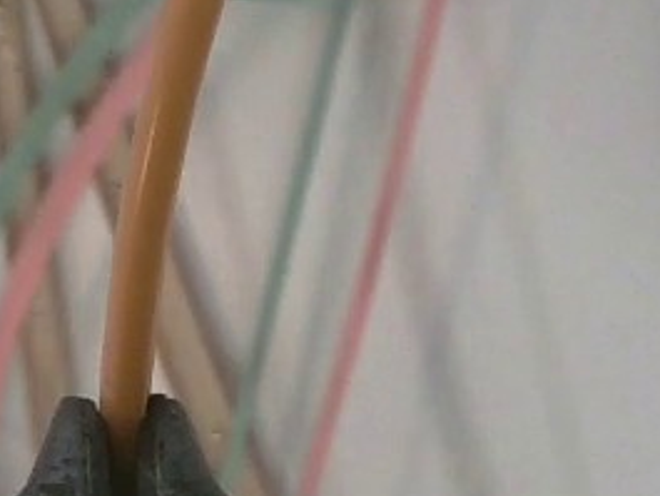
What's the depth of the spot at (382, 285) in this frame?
11.3 inches.
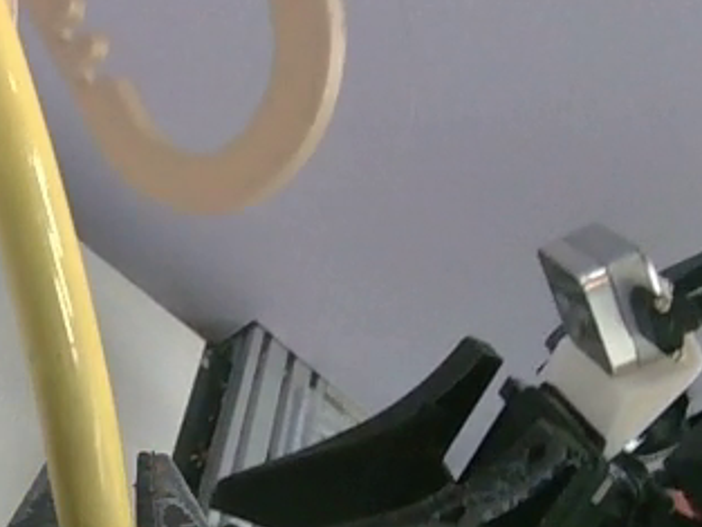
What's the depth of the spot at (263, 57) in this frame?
27.7 inches.
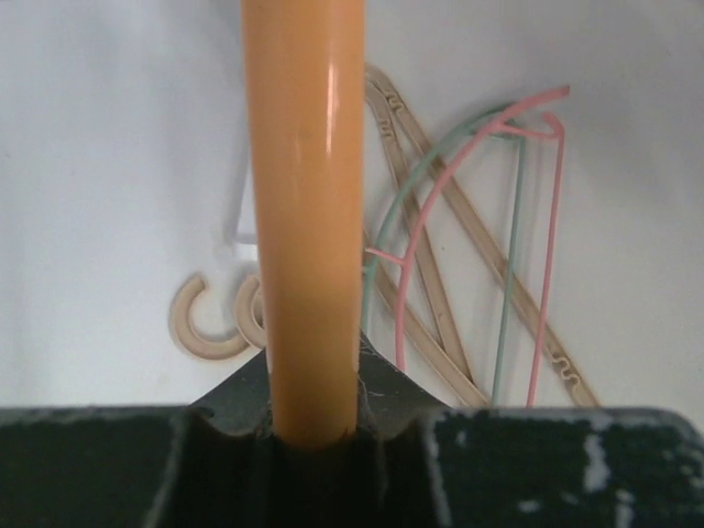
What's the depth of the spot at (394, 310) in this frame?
15.5 inches.
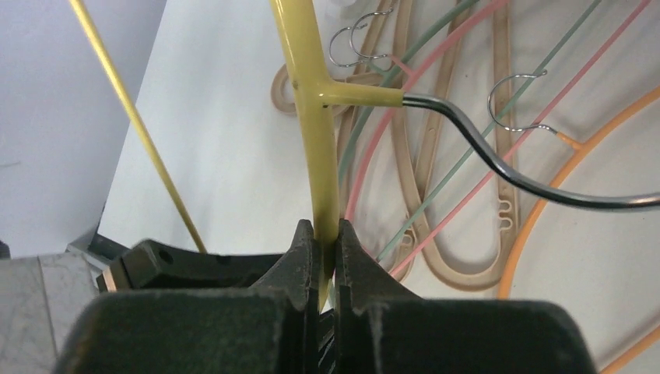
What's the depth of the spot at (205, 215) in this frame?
17.9 inches.
